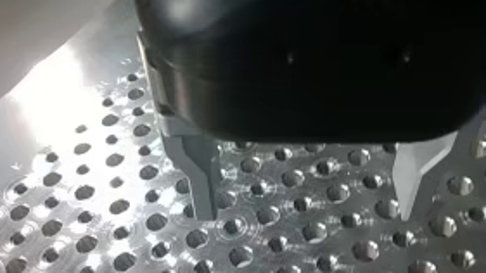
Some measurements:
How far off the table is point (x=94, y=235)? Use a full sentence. Relative to the table, the height of point (x=94, y=235) is 0.0 cm.
